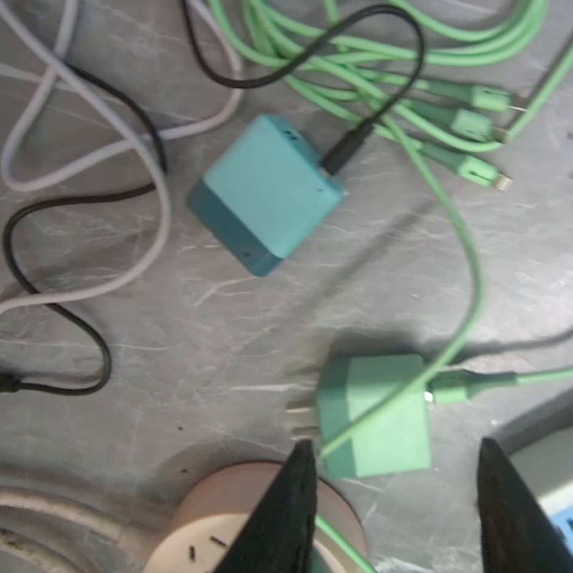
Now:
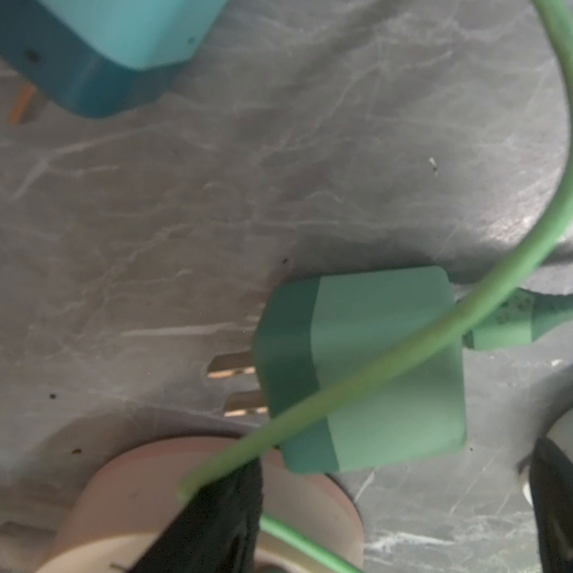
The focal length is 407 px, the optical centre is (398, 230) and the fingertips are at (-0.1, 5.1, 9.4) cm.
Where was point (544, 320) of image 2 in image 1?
[474, 386]
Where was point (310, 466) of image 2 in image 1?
[339, 473]
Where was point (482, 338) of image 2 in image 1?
[439, 395]
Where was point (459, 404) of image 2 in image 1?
[426, 436]
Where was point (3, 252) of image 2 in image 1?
[178, 335]
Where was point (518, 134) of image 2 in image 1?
[459, 283]
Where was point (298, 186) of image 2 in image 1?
[343, 306]
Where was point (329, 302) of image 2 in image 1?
[356, 371]
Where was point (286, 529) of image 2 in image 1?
[323, 522]
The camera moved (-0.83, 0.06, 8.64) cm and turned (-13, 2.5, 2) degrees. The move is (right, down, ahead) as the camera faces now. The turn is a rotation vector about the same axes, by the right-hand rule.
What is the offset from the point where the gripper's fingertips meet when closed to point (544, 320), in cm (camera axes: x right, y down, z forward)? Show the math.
Match in image 1: (474, 386)
Lens distortion: small
With the camera's turn undone = (474, 386) rotated by (13, -2.5, -2) degrees = (455, 284)
Disparity in x = 455 - 544 = -89 px
Pixels from centre = 455 - 398 = 57 px
Depth = (focal length · move right - pixels from centre · move ahead) / disparity = (407 · (-0.83) - 57 · 8.64) / (-89) = (-337.81 - 492.48) / (-89) = -830.29 / (-89) = 9.3 cm
Right of the camera ≈ 3.4 cm
Down from the camera ≈ 1.9 cm
Offset = (right, down, depth) - fingertips = (3.4, 1.9, 9.3) - (-0.1, 5.1, 9.4) = (3.5, -3.2, -0.1) cm
Between the fingers? no
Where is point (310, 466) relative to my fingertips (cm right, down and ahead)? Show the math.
Match in image 1: (339, 473)
Lens distortion: small, but non-square pixels can throw off triangulation
Depth by eye ≈ 9.8 cm
Right of the camera ≈ -2.1 cm
Down from the camera ≈ 5.3 cm
Offset = (right, down, depth) - fingertips = (-2.1, 5.3, 9.8) - (-0.1, 5.1, 9.4) = (-2.0, 0.2, 0.4) cm
Between the fingers? maybe
